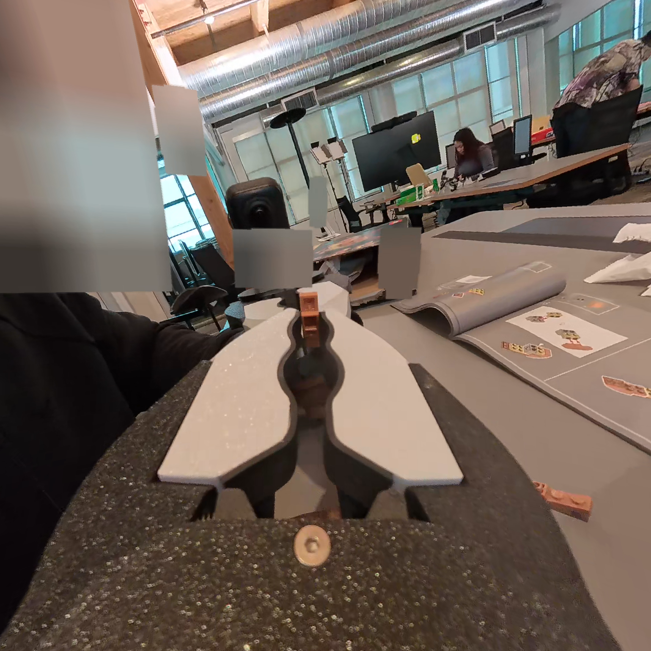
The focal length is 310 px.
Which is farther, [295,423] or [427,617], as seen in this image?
[295,423]

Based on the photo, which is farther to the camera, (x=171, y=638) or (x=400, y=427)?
(x=400, y=427)

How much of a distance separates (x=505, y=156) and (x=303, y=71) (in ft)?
11.020

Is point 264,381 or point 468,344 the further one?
point 468,344

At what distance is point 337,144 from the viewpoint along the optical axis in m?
4.934

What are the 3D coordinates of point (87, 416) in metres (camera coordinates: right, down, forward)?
(-0.211, 0.081, 0.258)

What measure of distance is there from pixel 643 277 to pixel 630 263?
0.039 m

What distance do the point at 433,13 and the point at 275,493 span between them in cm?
651.2

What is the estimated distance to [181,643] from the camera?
0.123ft

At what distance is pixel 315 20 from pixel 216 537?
5536mm

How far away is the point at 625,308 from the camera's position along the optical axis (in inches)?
10.91

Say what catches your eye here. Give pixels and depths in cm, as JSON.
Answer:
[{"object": "loose brown plate", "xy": [566, 501], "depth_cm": 15.1}, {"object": "small brown brick", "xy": [310, 318], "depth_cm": 13.1}, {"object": "open instruction booklet", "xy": [538, 345], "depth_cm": 26.7}]

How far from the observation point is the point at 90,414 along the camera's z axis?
0.260 metres

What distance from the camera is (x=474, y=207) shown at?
3.087 metres

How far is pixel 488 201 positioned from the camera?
98.09 inches

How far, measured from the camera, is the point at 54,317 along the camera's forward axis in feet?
0.890

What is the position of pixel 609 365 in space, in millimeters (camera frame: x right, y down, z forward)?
(202, 29, 228)

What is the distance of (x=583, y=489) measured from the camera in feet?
0.527
